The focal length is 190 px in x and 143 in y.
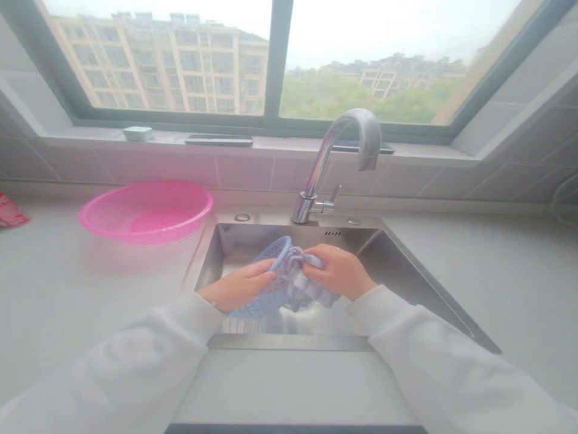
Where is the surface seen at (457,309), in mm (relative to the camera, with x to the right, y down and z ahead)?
(288, 216, 383)

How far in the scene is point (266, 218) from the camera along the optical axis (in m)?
1.362

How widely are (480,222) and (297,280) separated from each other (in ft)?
2.189

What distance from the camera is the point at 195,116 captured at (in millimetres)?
533

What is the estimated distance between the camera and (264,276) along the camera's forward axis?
0.952 ft

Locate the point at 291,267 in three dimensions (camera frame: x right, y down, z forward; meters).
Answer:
(0.002, 0.115, 0.332)

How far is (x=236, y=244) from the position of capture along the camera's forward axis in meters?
0.573

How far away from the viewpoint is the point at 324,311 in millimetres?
534

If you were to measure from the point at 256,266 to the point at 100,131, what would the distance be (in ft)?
2.148

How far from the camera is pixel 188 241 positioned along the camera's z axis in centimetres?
41.4

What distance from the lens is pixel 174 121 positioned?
0.525 m

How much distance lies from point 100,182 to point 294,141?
59.0cm

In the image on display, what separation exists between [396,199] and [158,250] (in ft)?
2.157

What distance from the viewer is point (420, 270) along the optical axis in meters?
0.466

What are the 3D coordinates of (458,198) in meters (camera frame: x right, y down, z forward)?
(0.487, -0.069, 0.649)

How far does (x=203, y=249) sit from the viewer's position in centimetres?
39.9
